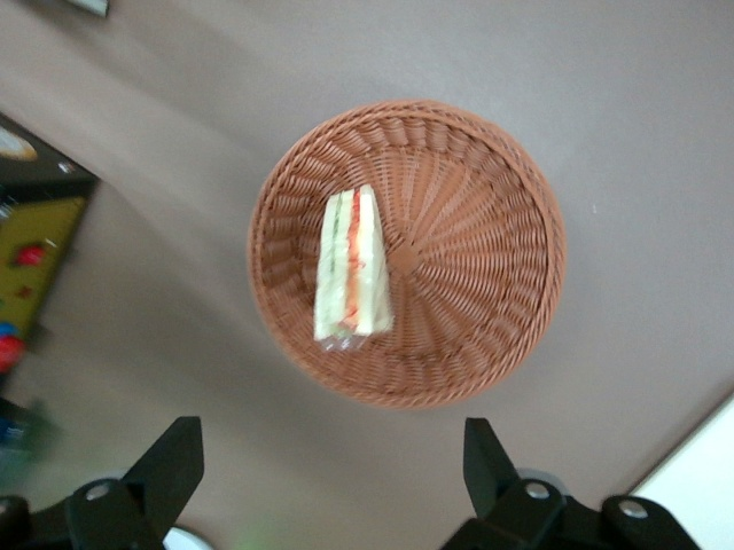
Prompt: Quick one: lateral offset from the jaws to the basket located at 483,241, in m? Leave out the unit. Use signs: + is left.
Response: -0.125

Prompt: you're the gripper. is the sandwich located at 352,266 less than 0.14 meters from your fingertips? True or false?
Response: False

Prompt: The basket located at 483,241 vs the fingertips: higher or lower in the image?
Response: Higher

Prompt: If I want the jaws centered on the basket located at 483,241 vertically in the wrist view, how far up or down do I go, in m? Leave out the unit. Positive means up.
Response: +0.045

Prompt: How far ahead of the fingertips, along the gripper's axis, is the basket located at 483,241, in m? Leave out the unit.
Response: 0.283

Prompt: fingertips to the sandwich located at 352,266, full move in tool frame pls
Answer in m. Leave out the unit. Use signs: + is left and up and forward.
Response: +0.001, +0.028, +0.222

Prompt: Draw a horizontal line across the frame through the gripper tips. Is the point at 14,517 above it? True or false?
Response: False

